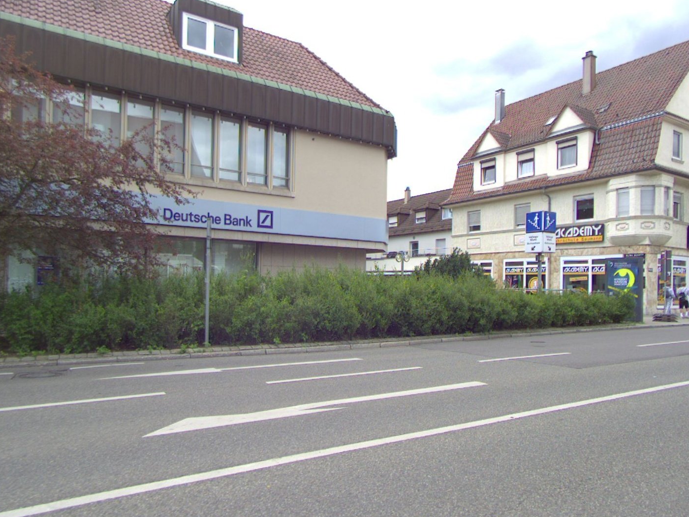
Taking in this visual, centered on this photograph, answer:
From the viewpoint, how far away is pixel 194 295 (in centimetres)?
1127

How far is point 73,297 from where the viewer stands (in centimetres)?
985

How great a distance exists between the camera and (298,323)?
39.2 ft

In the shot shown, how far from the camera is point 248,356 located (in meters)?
9.00

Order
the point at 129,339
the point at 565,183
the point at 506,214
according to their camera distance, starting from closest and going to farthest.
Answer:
1. the point at 129,339
2. the point at 565,183
3. the point at 506,214

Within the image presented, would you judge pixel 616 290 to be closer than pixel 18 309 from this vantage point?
No

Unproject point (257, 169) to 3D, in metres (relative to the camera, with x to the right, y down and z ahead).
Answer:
(-3.17, -3.09, 17.46)

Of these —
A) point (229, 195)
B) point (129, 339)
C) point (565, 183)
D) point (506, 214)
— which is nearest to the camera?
point (129, 339)

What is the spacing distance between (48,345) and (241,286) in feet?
14.8

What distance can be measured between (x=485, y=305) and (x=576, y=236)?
1735cm

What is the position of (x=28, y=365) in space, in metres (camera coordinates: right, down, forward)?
(-5.51, 1.78, 7.98)

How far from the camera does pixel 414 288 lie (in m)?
13.7

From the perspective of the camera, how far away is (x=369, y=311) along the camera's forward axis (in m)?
12.6

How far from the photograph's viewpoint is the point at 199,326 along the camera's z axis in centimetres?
1160

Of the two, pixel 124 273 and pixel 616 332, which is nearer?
pixel 124 273

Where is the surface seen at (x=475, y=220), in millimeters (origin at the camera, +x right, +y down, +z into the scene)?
(9146, -2562, 35161)

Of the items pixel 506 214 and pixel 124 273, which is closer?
pixel 124 273

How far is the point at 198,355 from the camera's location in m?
9.31

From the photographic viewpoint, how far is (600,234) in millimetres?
27875

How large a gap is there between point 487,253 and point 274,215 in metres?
20.7

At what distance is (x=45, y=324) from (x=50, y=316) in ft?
0.72

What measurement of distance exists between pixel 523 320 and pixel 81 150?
13601mm

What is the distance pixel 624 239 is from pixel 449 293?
17434 mm
